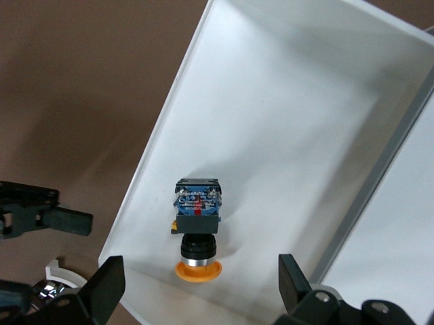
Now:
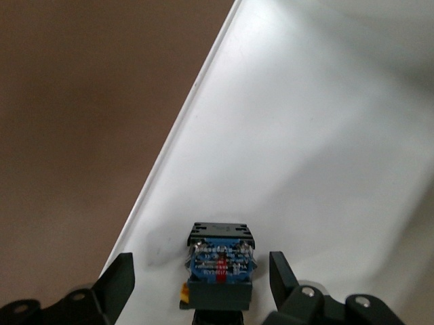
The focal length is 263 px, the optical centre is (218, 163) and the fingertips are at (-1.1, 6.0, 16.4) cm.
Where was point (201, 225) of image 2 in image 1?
[185, 180]
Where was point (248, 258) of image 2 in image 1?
[215, 199]
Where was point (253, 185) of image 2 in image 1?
[223, 149]
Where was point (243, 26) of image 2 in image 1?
[209, 33]
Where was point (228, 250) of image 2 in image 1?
[202, 194]
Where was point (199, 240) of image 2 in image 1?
[182, 187]
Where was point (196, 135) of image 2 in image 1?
[179, 115]
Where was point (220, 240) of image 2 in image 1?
[196, 187]
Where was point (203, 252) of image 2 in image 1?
[185, 195]
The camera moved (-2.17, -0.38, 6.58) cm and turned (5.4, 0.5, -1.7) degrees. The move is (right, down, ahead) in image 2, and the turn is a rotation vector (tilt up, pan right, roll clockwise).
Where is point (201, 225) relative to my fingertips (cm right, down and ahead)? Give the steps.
In image 1: (185, 180)
Lens distortion: small
Corrected for the turn = (185, 180) rotated by (-5.4, -0.5, 1.7) degrees = (181, 204)
Shift in y = 204 − 225 = -21 px
Pixels from centre = 204 − 163 = 41 px
Depth = (focal length × move down − pixels from centre × move ahead) ÷ shift = (263 × (-0.38) − 41 × 6.58) ÷ (-21) = (-99.94 − 269.78) ÷ (-21) = -369.72 ÷ (-21) = 17.6 cm
Right of the camera = (x − centre x) × depth ÷ focal length = (201 − 218) × 17.6 ÷ 263 = -1.1 cm
Down from the camera = (y − centre y) × depth ÷ focal length = (225 − 163) × 17.6 ÷ 263 = 4.1 cm
Offset = (right, down, depth) − fingertips = (-1.1, 4.1, 17.6) − (-1.1, 6.0, 16.4) = (0.0, -1.9, 1.2) cm
Between the fingers? maybe
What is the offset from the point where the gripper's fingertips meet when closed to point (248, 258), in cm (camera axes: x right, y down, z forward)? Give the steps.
In image 1: (215, 199)
Lens distortion: small
Corrected for the turn = (215, 199) rotated by (-5.4, -0.5, 1.7) degrees = (211, 225)
Shift in x = 211 − 248 = -37 px
Pixels from centre = 211 − 218 = -7 px
Depth = (focal length × move right − pixels from centre × move ahead) ÷ shift = (263 × (-2.17) − (-7) × 6.58) ÷ (-37) = (-570.71 − (-46.06)) ÷ (-37) = -524.65 ÷ (-37) = 14.2 cm
Right of the camera = (x − centre x) × depth ÷ focal length = (248 − 218) × 14.2 ÷ 263 = 1.6 cm
Down from the camera = (y − centre y) × depth ÷ focal length = (258 − 163) × 14.2 ÷ 263 = 5.1 cm
Offset = (right, down, depth) − fingertips = (1.6, 5.1, 14.2) − (-1.1, 6.0, 16.4) = (2.7, -0.9, -2.2) cm
Between the fingers? maybe
